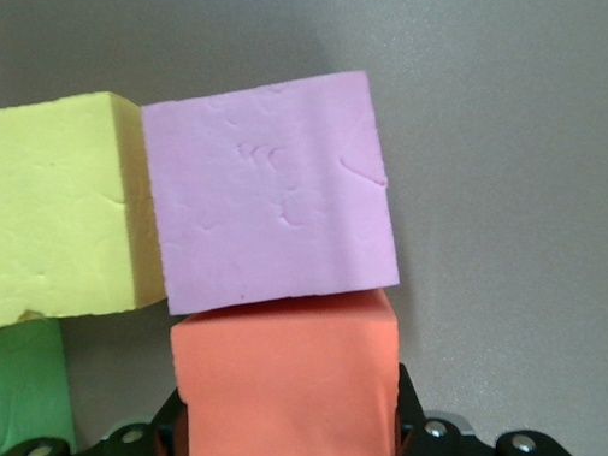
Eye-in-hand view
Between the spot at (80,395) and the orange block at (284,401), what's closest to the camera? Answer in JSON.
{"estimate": "orange block at (284,401)"}
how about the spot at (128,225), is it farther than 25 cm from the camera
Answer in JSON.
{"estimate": false}
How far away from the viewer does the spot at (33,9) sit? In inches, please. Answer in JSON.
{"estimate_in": 7.7}
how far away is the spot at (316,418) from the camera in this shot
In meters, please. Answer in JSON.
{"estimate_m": 0.123}
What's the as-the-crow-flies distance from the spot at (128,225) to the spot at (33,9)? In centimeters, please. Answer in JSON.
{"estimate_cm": 12.8}
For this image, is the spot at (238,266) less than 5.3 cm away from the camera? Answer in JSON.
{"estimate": false}
